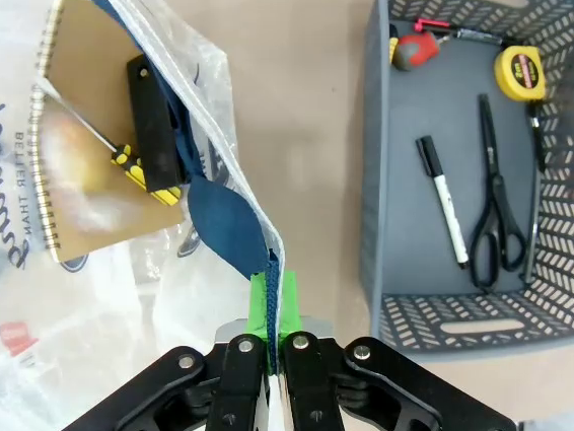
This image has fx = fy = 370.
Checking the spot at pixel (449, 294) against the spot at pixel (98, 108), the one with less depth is the spot at pixel (98, 108).
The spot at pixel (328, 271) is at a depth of 0.370m.
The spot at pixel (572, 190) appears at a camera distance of 0.289m.
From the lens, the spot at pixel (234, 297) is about 0.374m away.
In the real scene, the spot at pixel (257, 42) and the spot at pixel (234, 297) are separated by 0.269m, point to point.
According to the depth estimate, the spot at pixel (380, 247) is 0.245m from the camera.
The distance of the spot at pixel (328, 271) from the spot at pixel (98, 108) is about 0.263m.
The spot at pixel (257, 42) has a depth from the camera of 0.355m.
